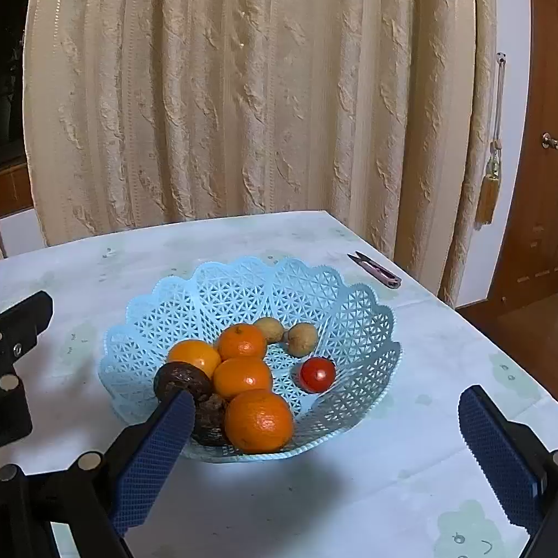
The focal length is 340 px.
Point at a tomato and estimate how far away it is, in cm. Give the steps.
Pixel: (317, 373)
Endpoints: (296, 372), (335, 378)
Size in the image = sqrt((335 - 296)^2 + (378 - 372)^2) = 39 px
Actual size: about 2.9 cm
Distance from the camera = focal length * actual size / size in the image = 340 * 2.9 / 39 = 25.3 cm
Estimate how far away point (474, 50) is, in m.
0.676
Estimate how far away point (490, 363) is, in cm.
28.2
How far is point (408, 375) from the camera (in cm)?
27.1
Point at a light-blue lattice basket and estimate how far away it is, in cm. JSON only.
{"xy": [360, 316], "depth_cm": 27.7}
